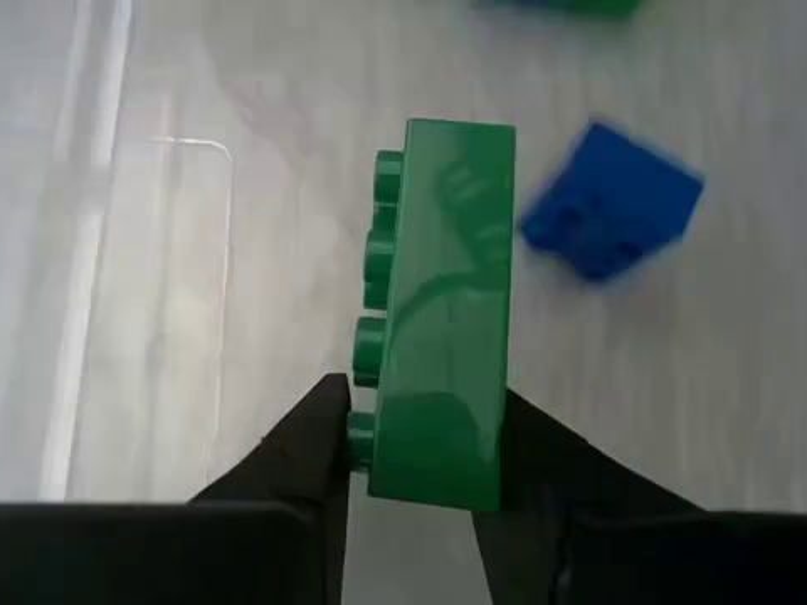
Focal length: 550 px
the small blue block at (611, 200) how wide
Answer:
3.0cm
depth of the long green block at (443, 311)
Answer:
8.8cm
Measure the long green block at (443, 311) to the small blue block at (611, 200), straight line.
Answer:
6.8cm
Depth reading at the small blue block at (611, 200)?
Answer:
12.9cm
